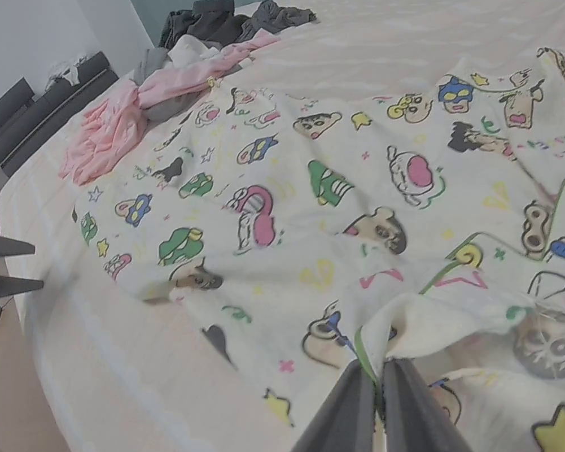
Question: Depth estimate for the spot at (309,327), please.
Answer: ~15.8 cm

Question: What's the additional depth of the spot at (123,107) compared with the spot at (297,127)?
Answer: ~21.0 cm

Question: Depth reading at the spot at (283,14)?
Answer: ~67.1 cm

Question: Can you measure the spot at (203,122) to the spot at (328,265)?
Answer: ~33.2 cm

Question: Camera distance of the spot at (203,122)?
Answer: ~41.9 cm

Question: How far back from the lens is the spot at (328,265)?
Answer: ~17.4 cm

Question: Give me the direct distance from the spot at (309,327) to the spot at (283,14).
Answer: ~79.4 cm

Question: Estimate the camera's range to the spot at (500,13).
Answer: ~31.9 cm

